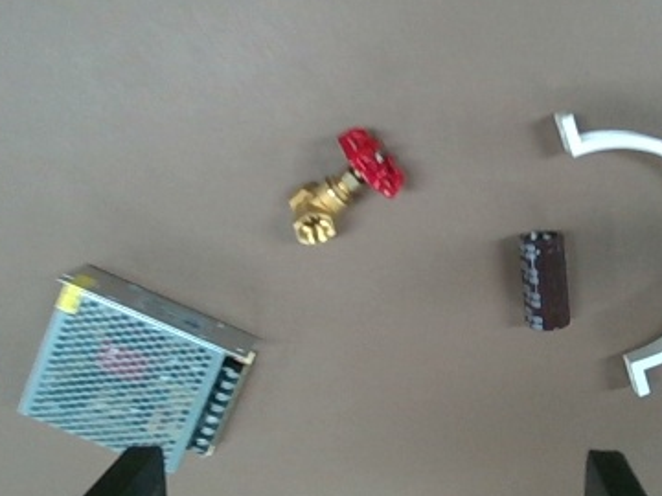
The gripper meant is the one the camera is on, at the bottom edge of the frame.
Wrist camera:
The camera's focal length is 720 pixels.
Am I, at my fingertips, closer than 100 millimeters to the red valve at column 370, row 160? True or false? false
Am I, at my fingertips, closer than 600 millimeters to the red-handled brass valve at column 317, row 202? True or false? true
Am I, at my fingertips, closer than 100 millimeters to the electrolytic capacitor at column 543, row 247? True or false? false
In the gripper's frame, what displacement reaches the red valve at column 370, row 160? left: 20 millimeters, up: 74 millimeters, forward: 278 millimeters
